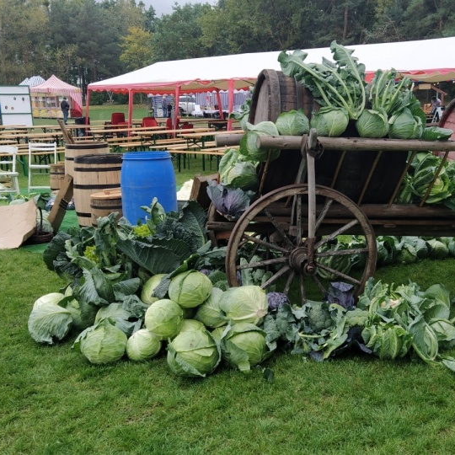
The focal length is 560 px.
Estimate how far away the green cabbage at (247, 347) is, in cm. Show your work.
Edges: (220, 347), (269, 347)
Real size ≈ 28.2 cm
Size in pixels = 269 - 220 = 49 px
Depth = focal length × real size / size in pixels = 560 × 28.2 / 49 = 322.3 cm
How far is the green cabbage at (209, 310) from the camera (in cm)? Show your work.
Edges: (214, 287), (214, 328)
Real size ≈ 25.2 cm
Size in pixels = 328 - 287 = 41 px
Depth = focal length × real size / size in pixels = 560 × 25.2 / 41 = 344.2 cm
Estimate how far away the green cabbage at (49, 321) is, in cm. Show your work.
Edges: (50, 292), (50, 344)
Real size ≈ 33.5 cm
Size in pixels = 344 - 292 = 52 px
Depth = focal length × real size / size in pixels = 560 × 33.5 / 52 = 360.8 cm
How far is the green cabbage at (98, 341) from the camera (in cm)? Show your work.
Edges: (84, 357), (122, 330)
Real size ≈ 27.7 cm
Size in pixels = √((122 - 84)² + (357 - 330)²) = 47 px
Depth = focal length × real size / size in pixels = 560 × 27.7 / 47 = 330.0 cm
